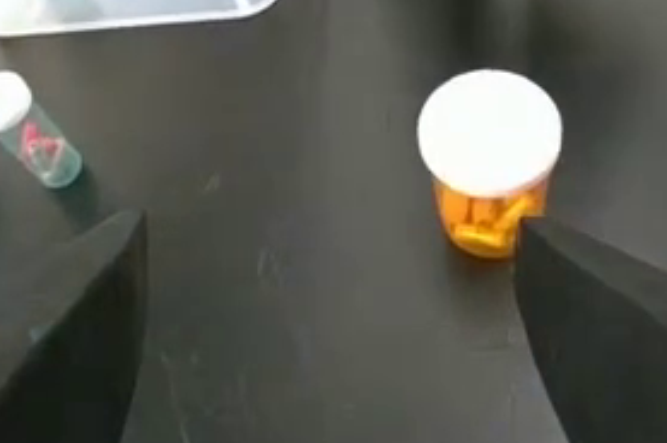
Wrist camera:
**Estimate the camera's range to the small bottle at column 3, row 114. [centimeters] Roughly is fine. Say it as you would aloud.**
Thirty-two centimetres.

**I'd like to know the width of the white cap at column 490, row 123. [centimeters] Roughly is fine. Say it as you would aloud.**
Four centimetres.

